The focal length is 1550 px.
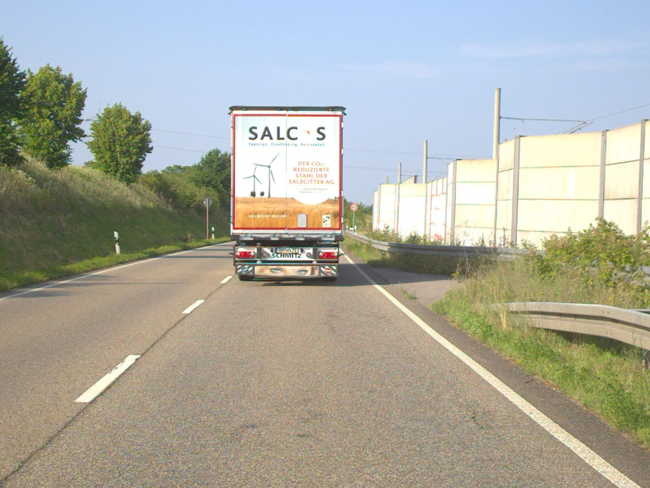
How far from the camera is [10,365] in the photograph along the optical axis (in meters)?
15.6

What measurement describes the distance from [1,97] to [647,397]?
5907 centimetres

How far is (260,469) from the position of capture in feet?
31.1

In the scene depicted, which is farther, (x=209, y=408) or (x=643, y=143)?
(x=643, y=143)

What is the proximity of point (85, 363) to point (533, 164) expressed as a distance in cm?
3550

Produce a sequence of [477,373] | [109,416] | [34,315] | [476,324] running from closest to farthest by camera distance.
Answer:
[109,416]
[477,373]
[476,324]
[34,315]

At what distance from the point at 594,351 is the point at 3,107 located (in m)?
55.6

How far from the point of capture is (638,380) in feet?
45.0

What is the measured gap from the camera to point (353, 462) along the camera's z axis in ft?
32.1

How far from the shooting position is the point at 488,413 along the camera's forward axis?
1237 centimetres

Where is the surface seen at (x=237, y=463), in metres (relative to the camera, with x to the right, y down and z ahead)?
(-0.55, 1.37, 9.72)

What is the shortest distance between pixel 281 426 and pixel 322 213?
2297 cm

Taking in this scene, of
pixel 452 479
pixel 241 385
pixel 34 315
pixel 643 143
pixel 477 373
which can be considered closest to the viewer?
pixel 452 479

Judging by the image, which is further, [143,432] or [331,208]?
[331,208]

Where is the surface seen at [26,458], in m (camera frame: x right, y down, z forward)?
(-1.88, 1.34, 9.71)

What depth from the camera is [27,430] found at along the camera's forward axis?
36.1 ft

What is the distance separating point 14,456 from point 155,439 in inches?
44.9

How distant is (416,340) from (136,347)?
368 centimetres

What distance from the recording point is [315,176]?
34.0 meters

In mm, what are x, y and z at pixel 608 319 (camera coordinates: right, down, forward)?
(2818, 747, 15391)

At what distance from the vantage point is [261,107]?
111ft

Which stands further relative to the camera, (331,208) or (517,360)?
(331,208)

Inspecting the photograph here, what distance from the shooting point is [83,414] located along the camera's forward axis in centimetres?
1186
